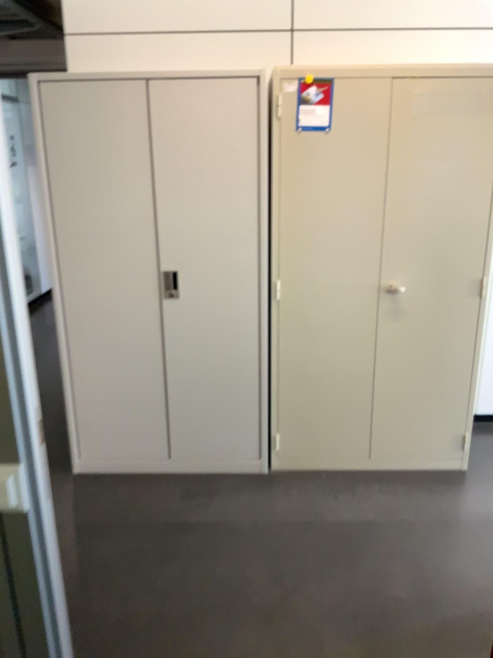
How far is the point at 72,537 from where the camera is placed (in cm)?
231

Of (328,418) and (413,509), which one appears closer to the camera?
(413,509)

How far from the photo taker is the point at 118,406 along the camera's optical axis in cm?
278

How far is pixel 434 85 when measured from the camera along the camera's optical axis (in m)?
2.33

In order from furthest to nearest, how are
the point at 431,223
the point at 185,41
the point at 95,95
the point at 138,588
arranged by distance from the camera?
1. the point at 185,41
2. the point at 431,223
3. the point at 95,95
4. the point at 138,588

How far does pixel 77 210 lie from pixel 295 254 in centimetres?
101

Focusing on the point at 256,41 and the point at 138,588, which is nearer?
the point at 138,588

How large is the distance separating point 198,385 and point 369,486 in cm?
97

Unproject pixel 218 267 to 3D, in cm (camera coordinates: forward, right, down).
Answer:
(255, -13, -25)

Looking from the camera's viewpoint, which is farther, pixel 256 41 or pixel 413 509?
pixel 256 41

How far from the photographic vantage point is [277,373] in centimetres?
272

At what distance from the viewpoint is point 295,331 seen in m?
2.66

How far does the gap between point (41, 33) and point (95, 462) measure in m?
2.55

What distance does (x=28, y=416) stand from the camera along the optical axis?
3.05 feet

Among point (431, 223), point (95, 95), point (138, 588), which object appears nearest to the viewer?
point (138, 588)

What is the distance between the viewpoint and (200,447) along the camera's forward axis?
2828mm

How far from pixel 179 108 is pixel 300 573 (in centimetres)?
195

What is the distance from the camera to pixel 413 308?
2.62 m

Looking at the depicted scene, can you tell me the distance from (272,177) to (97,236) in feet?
2.74

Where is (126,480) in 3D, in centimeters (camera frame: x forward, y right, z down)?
(276, -60, 79)

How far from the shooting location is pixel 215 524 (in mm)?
2416

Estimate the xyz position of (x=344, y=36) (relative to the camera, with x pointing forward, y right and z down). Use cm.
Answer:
(276, 49, -142)

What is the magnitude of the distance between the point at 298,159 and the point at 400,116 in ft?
1.54
